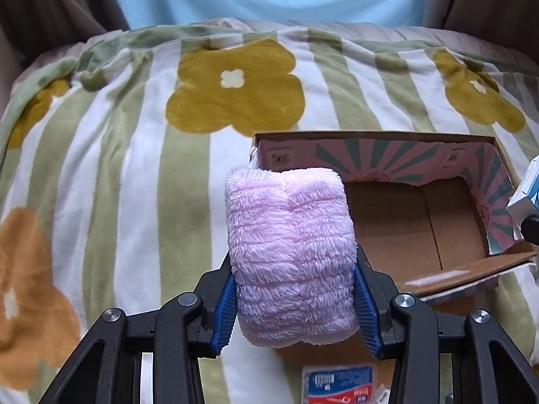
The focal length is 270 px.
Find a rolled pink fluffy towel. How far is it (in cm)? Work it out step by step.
Location: (290, 252)
Edges: (230, 259), (355, 251)
Size in pixels = sqrt((355 - 230)^2 + (259 - 251)^2) = 125 px
True size: about 4.8 cm
Distance = focal length * true size / size in pixels = 270 * 4.8 / 125 = 10.4 cm
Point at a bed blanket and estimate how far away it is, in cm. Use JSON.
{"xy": [124, 144], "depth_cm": 35.7}
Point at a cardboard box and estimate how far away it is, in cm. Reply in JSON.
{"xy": [456, 230], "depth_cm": 32.4}
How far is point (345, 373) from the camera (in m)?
0.216
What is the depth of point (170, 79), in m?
0.460
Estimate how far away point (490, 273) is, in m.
0.199
